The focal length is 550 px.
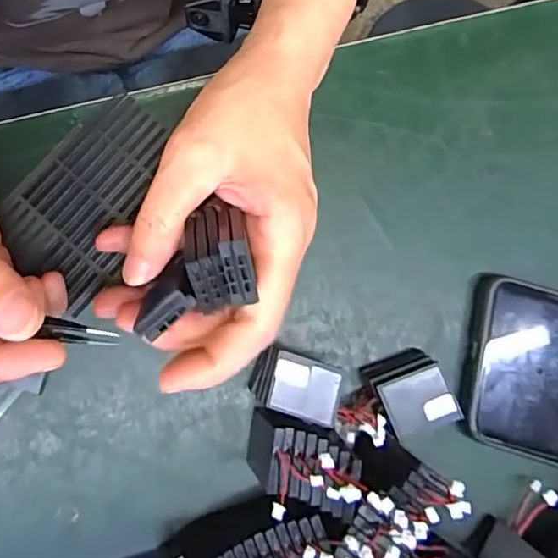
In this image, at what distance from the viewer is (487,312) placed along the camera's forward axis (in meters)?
0.30

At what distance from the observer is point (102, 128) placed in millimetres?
266

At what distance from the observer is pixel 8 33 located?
0.34 meters

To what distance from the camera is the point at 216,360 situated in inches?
8.52

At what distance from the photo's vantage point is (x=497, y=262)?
0.31m

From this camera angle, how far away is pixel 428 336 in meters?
0.30

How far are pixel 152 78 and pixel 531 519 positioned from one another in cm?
37.2

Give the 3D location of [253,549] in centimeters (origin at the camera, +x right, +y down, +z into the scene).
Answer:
(-1.6, 10.2, 25.9)

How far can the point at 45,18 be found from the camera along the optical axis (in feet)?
0.98

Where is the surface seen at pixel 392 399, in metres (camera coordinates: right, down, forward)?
(0.045, 0.046, 0.285)

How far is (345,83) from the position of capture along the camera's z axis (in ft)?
0.95

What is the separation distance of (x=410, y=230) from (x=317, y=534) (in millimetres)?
142

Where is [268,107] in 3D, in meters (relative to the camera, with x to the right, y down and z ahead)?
(-0.005, -0.072, 0.218)

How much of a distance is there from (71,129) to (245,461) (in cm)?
18.2

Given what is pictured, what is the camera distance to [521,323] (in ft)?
0.99

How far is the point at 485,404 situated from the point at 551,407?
1.14 inches
